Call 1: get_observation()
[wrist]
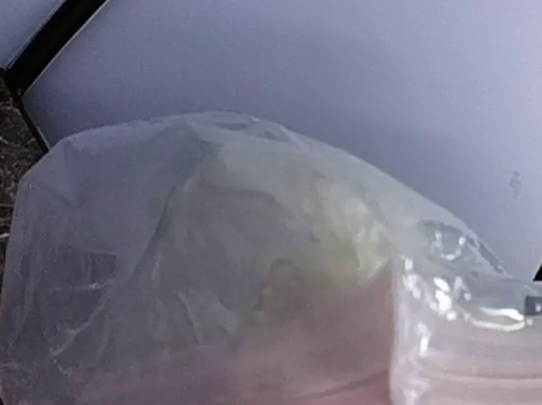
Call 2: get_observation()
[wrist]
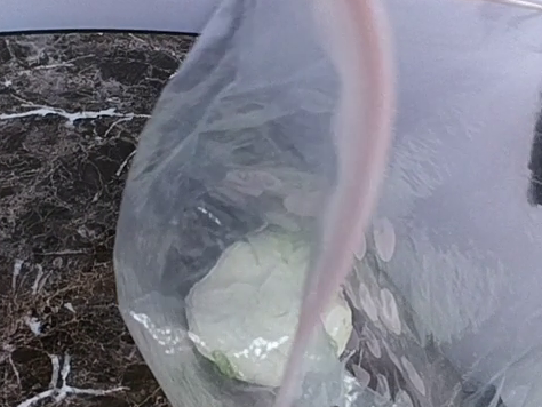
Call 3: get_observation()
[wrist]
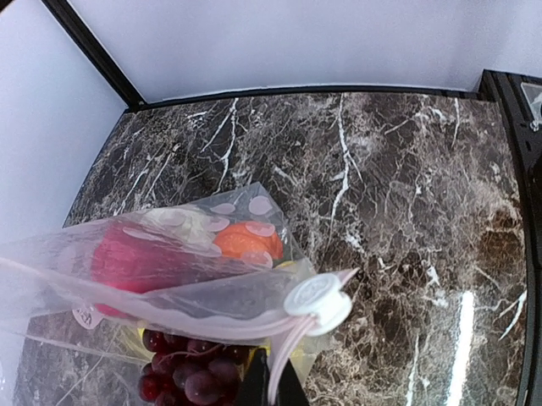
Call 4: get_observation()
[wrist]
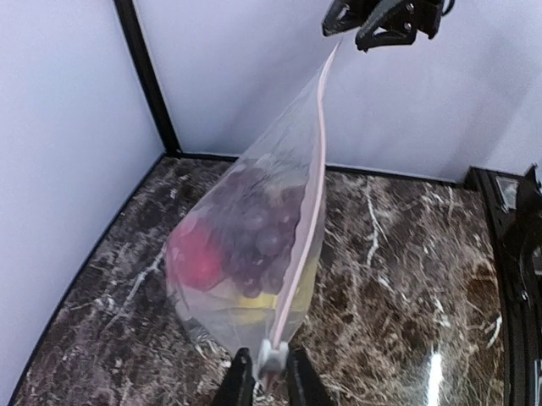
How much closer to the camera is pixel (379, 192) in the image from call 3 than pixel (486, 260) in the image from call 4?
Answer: 6.5 cm
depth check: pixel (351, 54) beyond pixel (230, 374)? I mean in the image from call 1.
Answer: yes
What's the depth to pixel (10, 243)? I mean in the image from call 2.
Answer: 24.5 cm
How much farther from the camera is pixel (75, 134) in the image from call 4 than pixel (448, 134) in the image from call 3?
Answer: 14.2 cm
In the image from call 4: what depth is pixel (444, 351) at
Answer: 29.6 cm
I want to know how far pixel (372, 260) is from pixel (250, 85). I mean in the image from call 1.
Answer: 49.1 cm
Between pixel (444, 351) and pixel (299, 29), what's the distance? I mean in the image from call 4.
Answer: 55.2 cm
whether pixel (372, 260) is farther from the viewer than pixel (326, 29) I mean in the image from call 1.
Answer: no
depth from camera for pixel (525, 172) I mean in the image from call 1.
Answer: 47.8 cm
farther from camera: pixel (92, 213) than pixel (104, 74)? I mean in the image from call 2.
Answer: no
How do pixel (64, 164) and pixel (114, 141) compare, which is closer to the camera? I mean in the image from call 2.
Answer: pixel (64, 164)
